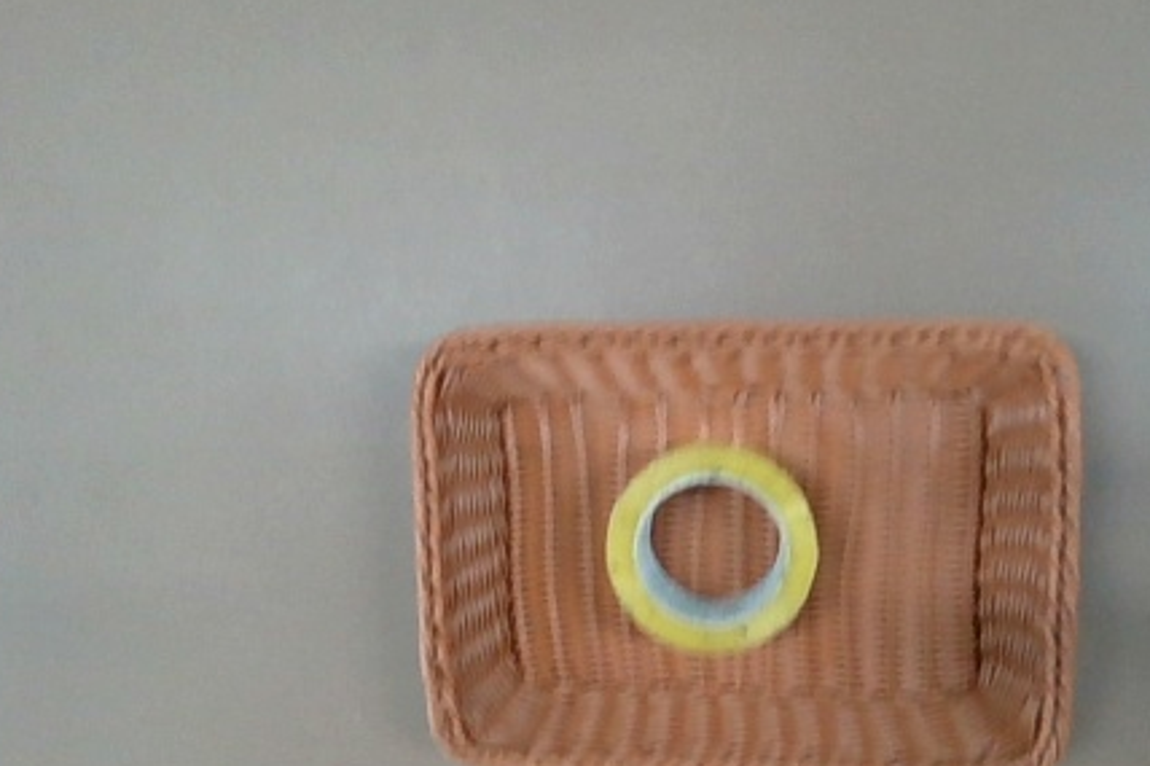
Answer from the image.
Compare the true physical dimensions of the tape and the brown basket at pixel x=920, y=675. Which is smaller? Answer in JSON.
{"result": "tape"}
If the robot picked up the tape, which horizontal direction would it need to carry it to reach the brown basket at pixel x=920, y=675? Answer in JSON.
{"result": "right"}
